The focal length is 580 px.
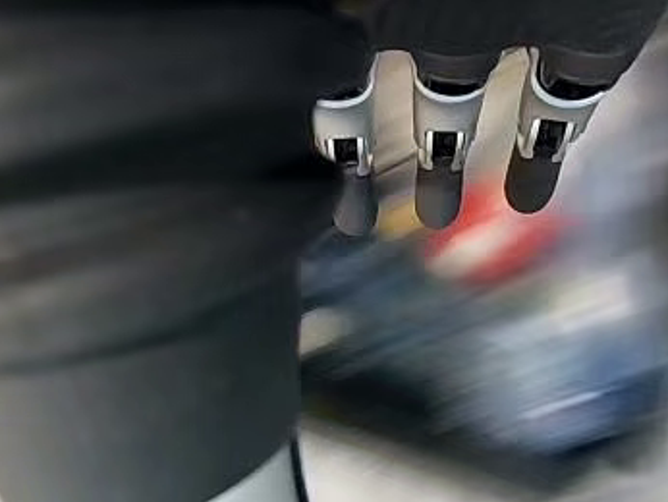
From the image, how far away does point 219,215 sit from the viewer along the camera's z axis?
0.055 meters

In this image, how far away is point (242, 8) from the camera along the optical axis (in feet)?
0.161

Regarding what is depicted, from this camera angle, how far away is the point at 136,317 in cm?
5.3

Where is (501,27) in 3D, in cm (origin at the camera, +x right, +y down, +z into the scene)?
(2.6, -3.5, 9.0)

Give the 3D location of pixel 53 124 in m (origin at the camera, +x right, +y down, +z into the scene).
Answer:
(-0.021, -0.009, 0.046)

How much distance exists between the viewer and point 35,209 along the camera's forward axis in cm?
4.9

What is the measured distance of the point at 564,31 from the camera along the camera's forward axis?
8.8cm

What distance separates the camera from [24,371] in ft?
0.176

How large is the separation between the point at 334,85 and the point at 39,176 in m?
0.030

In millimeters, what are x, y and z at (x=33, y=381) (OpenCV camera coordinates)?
(-26, 11, 55)

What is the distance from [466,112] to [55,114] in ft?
0.412

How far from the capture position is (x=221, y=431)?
0.204 feet

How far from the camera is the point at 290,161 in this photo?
59 mm

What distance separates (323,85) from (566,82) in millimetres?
83

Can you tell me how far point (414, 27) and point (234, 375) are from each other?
0.062 m

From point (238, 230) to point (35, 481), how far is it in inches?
1.20

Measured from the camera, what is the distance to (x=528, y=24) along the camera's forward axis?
8.8 centimetres
